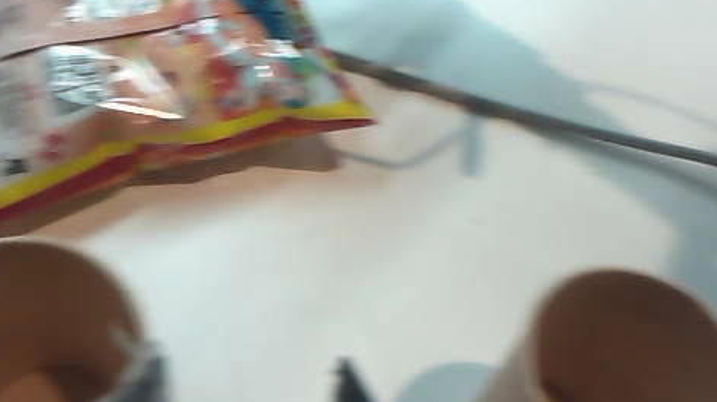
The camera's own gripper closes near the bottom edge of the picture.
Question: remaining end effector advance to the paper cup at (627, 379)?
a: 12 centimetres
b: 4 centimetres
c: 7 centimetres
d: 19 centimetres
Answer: a

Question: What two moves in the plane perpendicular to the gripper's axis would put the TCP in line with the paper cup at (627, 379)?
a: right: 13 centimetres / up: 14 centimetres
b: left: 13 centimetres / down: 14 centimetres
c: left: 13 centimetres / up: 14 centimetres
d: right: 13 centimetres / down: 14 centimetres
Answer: d

